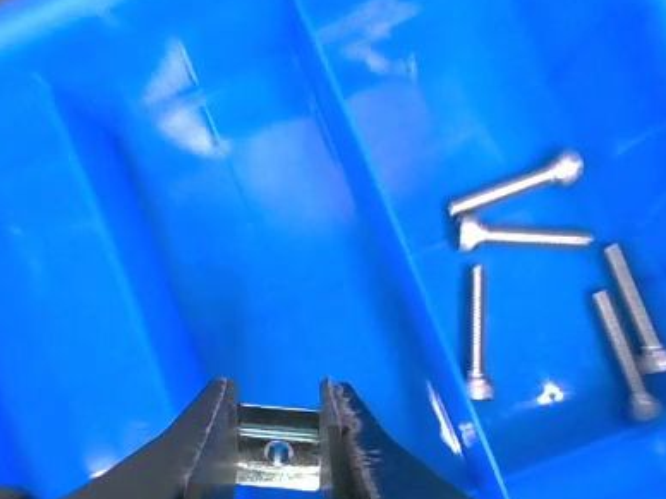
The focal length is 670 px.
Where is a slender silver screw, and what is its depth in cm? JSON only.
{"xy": [644, 405], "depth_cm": 23.1}
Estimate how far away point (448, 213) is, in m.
0.25
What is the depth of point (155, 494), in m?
0.08
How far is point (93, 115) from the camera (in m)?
0.24
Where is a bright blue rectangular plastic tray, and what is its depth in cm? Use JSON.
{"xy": [175, 172], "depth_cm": 25.5}
